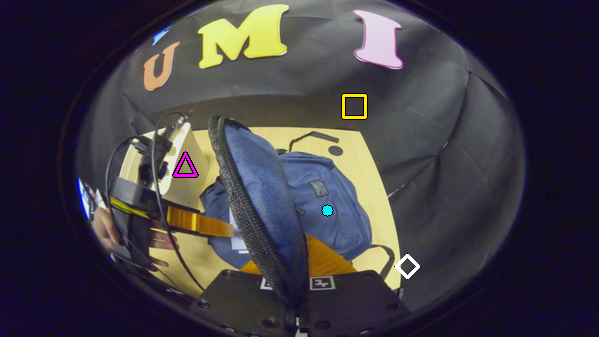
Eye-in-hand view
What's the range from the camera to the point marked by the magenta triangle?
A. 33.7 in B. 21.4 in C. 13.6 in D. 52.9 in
C.
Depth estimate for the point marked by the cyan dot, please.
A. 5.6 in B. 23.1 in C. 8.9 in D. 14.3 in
D.
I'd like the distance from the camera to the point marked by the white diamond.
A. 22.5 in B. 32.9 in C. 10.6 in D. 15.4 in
A.
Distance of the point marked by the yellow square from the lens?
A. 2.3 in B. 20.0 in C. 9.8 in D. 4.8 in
B.
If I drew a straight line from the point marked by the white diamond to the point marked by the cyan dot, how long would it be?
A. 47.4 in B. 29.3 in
B.
